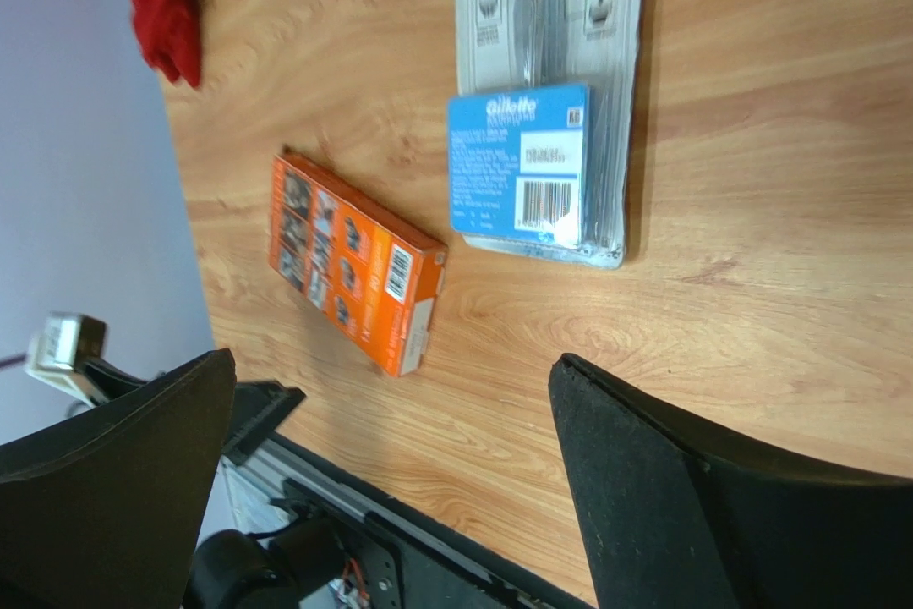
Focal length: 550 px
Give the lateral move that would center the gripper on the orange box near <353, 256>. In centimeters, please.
2.5 cm left
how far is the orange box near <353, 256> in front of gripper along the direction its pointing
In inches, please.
7.1 in
